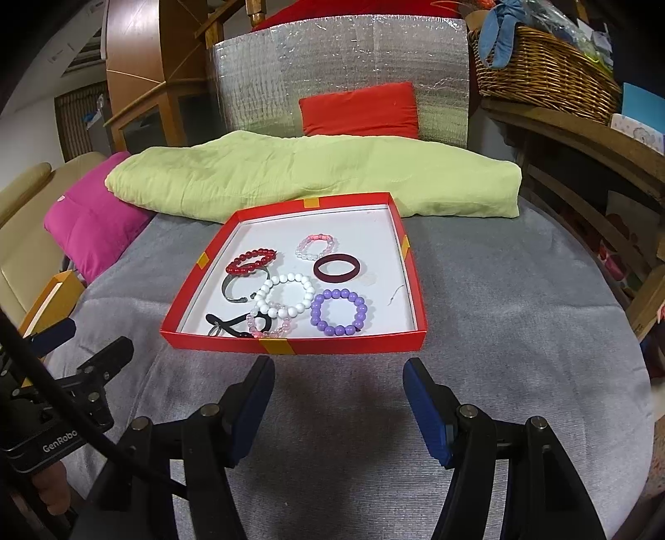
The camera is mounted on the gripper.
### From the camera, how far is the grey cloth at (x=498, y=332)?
about 21.7 centimeters

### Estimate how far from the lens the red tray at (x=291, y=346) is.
about 21.0 centimeters

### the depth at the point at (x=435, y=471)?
about 13.5 centimeters

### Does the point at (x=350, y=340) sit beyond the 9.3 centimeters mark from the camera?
yes

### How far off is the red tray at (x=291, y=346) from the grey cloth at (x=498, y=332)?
about 20.0 centimeters

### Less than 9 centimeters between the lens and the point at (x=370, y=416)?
no

